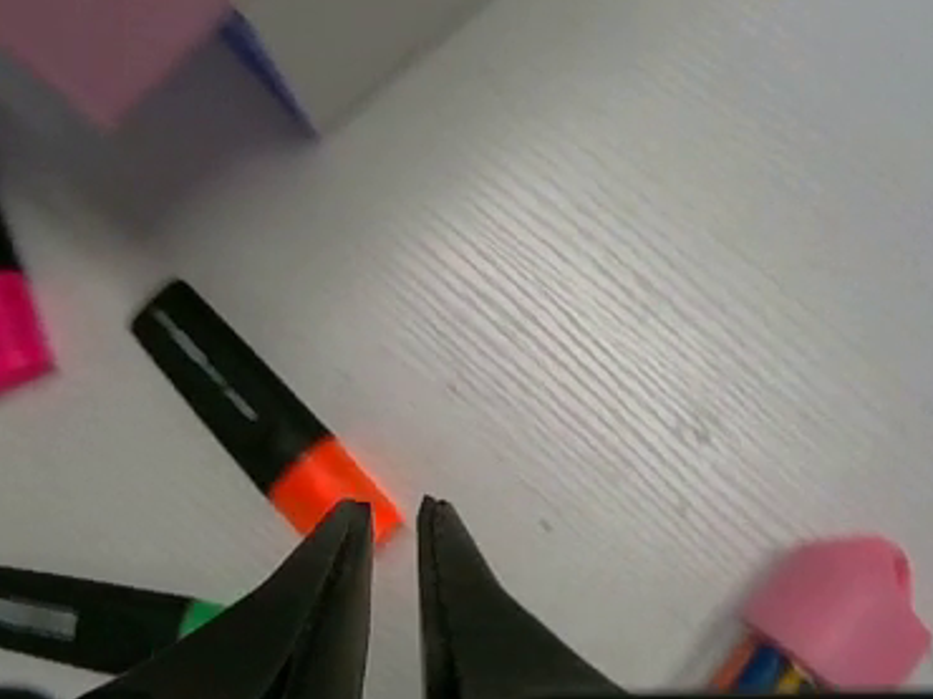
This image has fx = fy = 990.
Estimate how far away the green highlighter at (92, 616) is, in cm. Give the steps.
True size ≈ 2.6 cm
Edge pixels: (84, 667), (98, 583)
Size in pixels = sqrt((98 - 84)^2 + (667 - 583)^2) = 85 px
Distance from the camera = focal length * true size / size in pixels = 990 * 2.6 / 85 = 30.3 cm
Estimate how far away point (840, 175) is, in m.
0.30
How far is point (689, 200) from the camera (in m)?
0.30
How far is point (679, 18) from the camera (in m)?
0.31
